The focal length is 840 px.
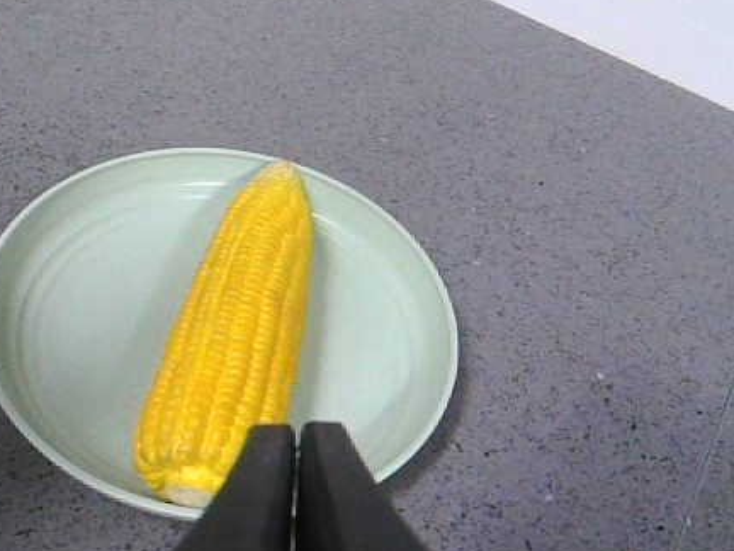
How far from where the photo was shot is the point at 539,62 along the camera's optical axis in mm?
595

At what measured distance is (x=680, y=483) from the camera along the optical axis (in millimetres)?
375

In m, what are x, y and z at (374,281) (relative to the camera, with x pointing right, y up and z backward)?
(0.004, -0.003, -0.399)

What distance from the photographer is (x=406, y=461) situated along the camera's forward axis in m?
0.348

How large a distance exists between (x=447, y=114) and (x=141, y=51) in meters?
0.191

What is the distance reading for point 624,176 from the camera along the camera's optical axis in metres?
0.524

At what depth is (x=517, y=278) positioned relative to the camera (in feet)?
1.442

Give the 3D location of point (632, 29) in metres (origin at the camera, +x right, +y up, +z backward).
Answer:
(0.184, 0.171, -0.607)

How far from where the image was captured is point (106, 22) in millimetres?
515

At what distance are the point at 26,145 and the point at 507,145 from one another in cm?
27.7

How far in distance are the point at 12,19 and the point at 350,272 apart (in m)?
0.272

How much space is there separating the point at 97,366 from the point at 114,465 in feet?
0.161

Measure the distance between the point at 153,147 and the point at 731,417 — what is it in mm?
315

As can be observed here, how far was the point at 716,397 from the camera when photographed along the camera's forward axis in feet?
1.361

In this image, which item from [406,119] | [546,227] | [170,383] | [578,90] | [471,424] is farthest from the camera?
[578,90]

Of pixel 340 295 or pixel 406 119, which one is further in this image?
pixel 406 119

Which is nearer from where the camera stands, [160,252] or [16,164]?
[160,252]

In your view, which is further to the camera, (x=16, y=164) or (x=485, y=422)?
(x=16, y=164)

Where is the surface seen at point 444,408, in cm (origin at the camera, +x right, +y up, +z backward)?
(3.0, -5.3, -33.7)

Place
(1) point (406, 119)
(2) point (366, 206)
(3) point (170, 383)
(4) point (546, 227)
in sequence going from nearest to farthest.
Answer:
(3) point (170, 383) < (2) point (366, 206) < (4) point (546, 227) < (1) point (406, 119)

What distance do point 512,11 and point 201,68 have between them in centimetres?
25.7

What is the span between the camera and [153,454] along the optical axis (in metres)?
0.280

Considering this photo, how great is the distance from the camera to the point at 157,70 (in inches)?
19.43
